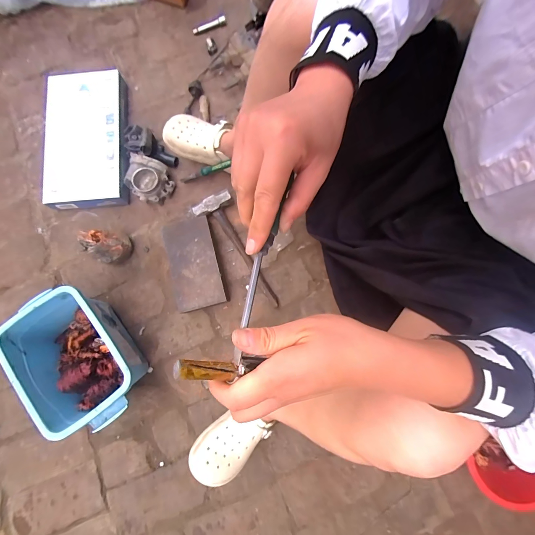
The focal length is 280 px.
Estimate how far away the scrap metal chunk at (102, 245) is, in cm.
70.2
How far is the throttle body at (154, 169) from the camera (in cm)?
75.6
